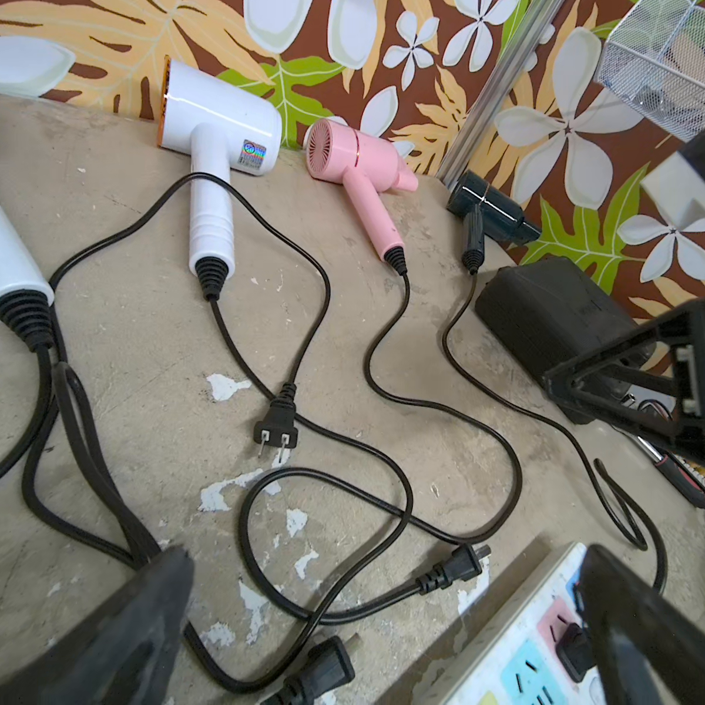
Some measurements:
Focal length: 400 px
Input: Does the black case at (541, 304) lie more than 30 centimetres away from the gripper's fingertips in a direct line?
Output: Yes
Input: Is the small black plug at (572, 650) a place that the black case at (541, 304) reaches by moving closer to the camera or farther from the camera?
Output: Closer
Input: As seen in the picture, which way should the gripper move horizontally to close the gap between itself and the small black plug?
Output: Right
Input: To get the black case at (541, 304) onto the small black plug, is the required image direction down or up?
Output: Down
